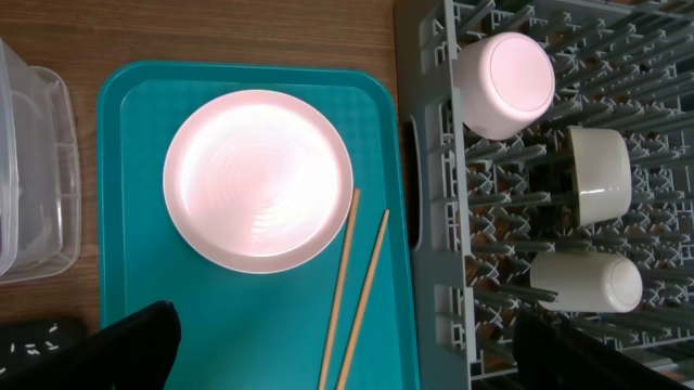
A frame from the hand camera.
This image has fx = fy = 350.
The pale-pink plate @ (258, 180) is bigger than the white cup in real life: true or false? Answer: true
After the wrist spins the camera 180 degrees about its viewing axis, where does the white cup appear, left or right? Answer: left
If a short strip of tape had to go all the way around its width, which is it less likely to reach around, the pale-pink plate @ (258, 180) or the white cup? Answer: the pale-pink plate
